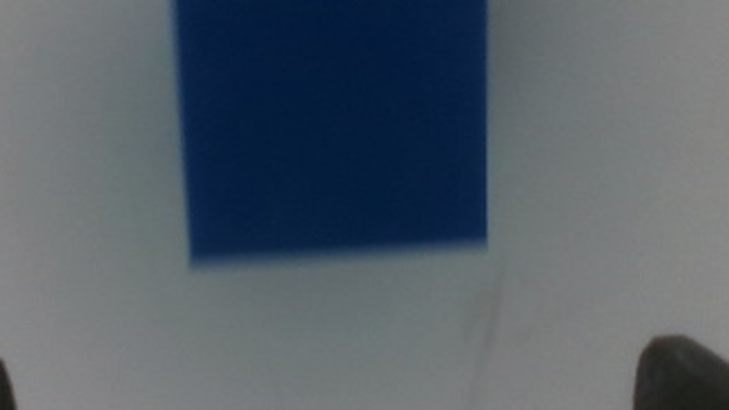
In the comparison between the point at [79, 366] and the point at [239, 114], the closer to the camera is the point at [239, 114].
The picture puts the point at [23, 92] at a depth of 20 cm.
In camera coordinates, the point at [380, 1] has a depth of 16 cm.
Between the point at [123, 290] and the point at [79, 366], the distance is 2 cm.
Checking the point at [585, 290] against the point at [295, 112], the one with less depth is the point at [295, 112].
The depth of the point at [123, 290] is 22 cm.
